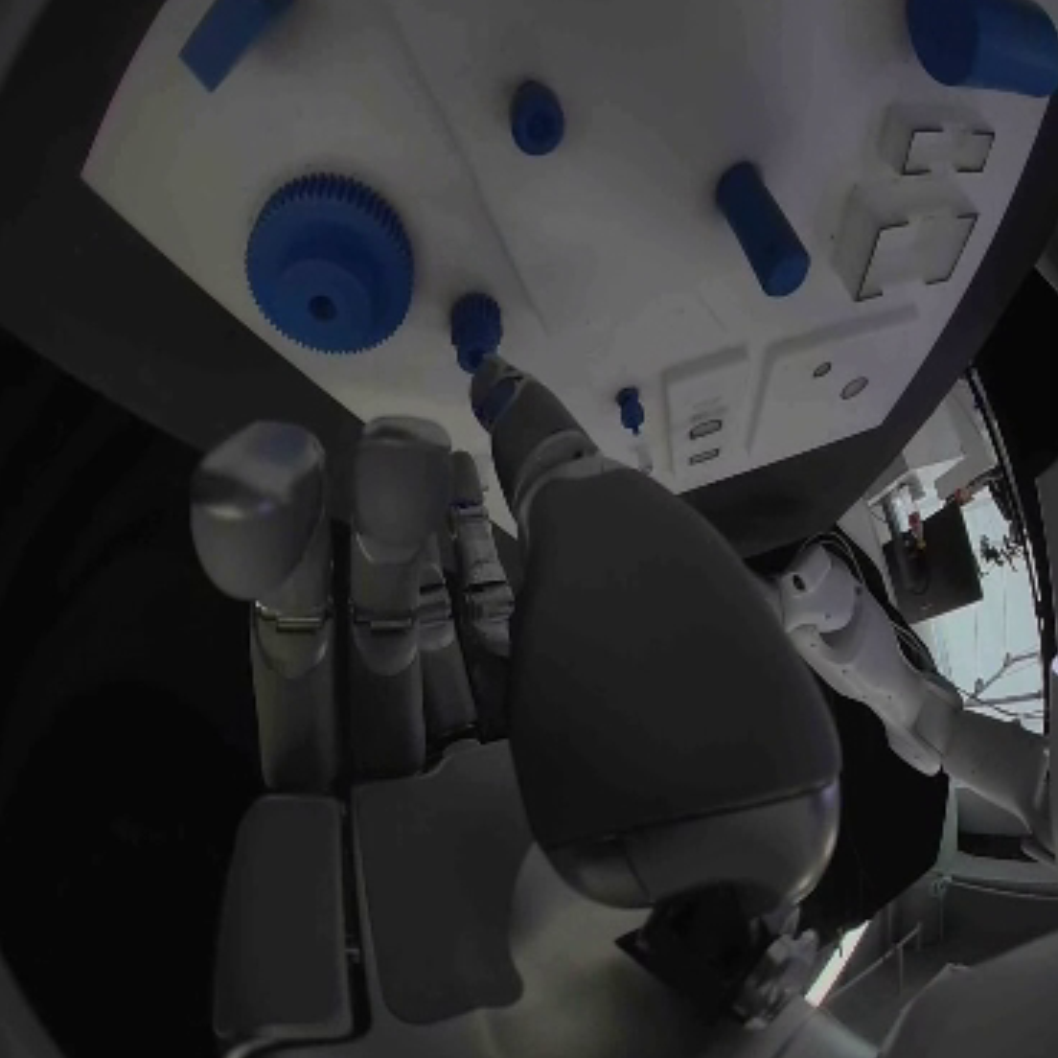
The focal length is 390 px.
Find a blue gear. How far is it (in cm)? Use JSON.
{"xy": [329, 263], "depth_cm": 9.9}
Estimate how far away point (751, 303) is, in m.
0.165
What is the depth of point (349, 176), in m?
0.095
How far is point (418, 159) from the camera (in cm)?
9.7
